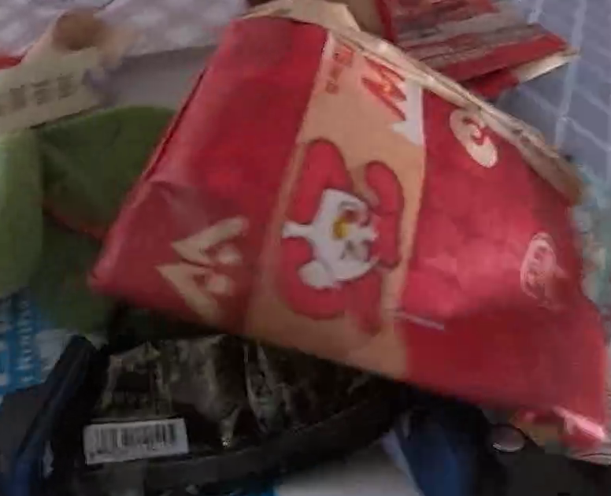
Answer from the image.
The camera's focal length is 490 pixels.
estimated 3D distance, the spot at <18, 153> to the spot at <35, 71> = 0.047 m.
farther of the spot at <35, 71> and the dark crinkled wrapper located at <198, 401> = The spot at <35, 71>.
distance camera to the spot at <311, 186> = 0.087 m.
viewer distance to the spot at <363, 64> = 0.101 m.
